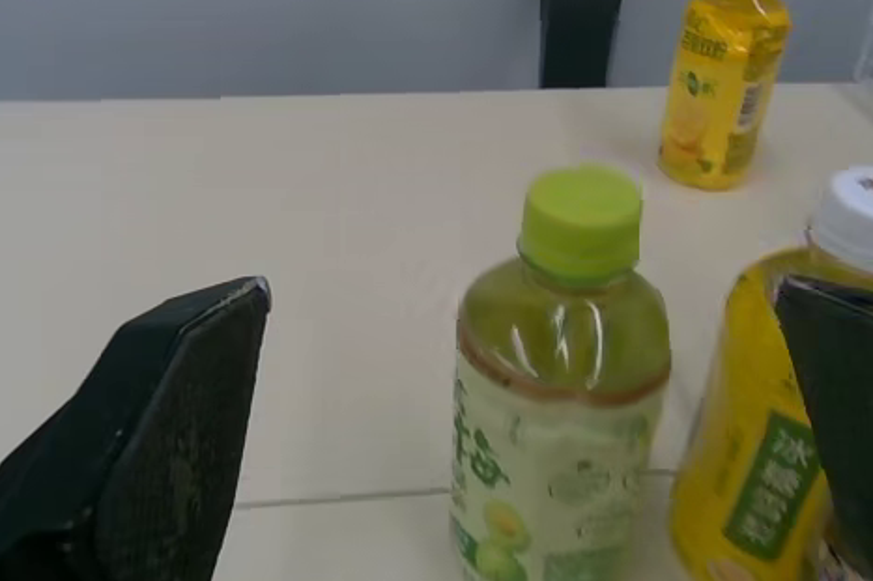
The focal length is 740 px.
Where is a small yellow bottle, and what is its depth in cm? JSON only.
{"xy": [720, 62], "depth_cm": 45.0}
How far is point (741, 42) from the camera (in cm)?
44.1
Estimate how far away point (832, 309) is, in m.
0.089
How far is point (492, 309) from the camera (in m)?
0.201
